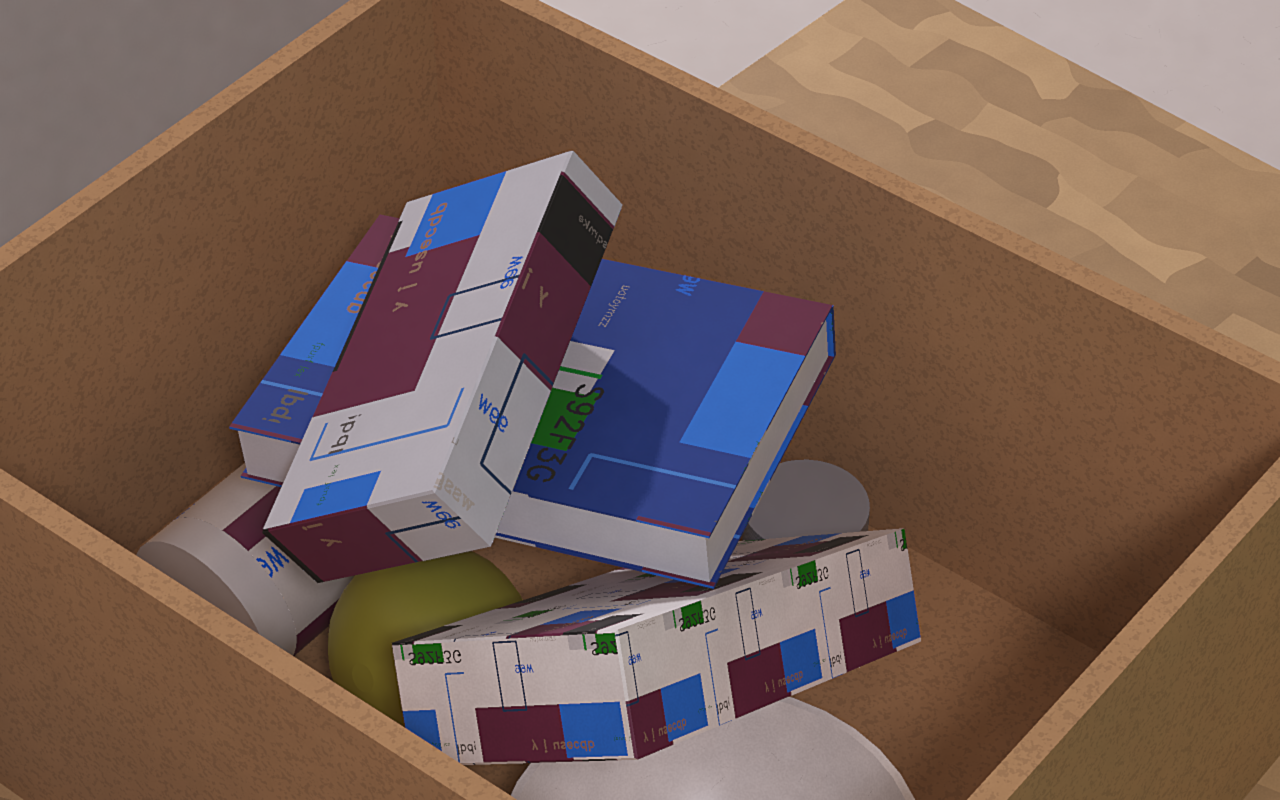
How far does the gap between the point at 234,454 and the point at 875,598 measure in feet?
0.921

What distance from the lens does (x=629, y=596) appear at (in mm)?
1019

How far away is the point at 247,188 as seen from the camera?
1143mm

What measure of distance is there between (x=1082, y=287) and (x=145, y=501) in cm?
36.9

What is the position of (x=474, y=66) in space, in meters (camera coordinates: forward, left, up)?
(1.190, 0.063, 0.127)

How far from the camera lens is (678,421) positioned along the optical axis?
1031mm

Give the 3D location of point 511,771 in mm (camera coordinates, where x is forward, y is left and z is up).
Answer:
(1109, 46, -132)

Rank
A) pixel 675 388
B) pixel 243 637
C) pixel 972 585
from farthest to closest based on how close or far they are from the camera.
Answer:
pixel 972 585 > pixel 675 388 > pixel 243 637

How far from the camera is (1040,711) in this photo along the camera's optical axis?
112.7cm

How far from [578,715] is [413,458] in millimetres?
96

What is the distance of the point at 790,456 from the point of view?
120.1cm

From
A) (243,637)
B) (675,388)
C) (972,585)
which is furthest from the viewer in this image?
(972,585)

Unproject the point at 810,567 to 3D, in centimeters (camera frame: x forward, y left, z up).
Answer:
(103.9, -5.7, -5.6)

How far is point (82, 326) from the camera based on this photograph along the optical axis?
1.100 m

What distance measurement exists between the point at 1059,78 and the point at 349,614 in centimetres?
47.6

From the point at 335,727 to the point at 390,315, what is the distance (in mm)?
179

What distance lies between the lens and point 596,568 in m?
1.179

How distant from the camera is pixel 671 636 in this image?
968 millimetres

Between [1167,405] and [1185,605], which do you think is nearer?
[1185,605]

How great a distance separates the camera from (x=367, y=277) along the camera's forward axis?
1.099 meters

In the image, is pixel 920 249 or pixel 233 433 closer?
pixel 920 249

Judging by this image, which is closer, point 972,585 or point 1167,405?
point 1167,405

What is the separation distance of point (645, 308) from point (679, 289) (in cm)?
1.5
